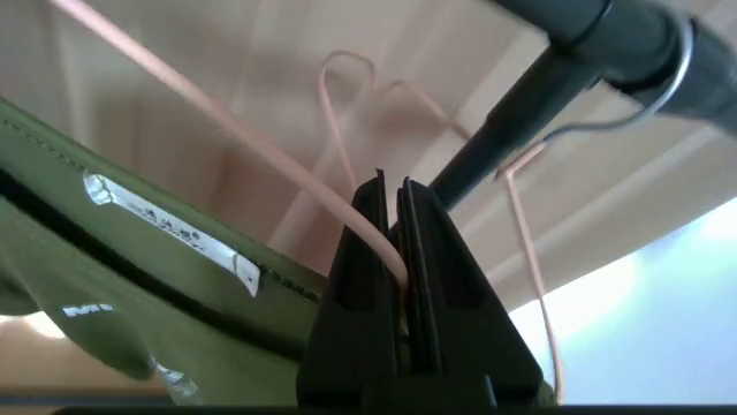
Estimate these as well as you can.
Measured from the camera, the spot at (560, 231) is 0.795 metres away.
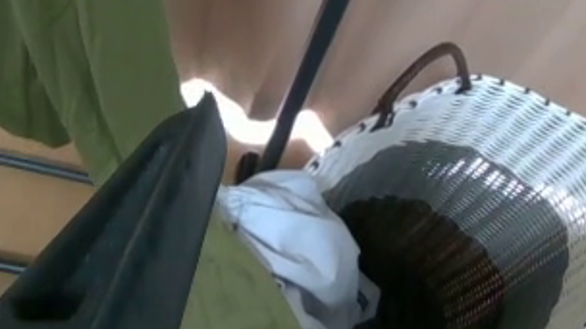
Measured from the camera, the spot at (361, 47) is 1.032 metres away.
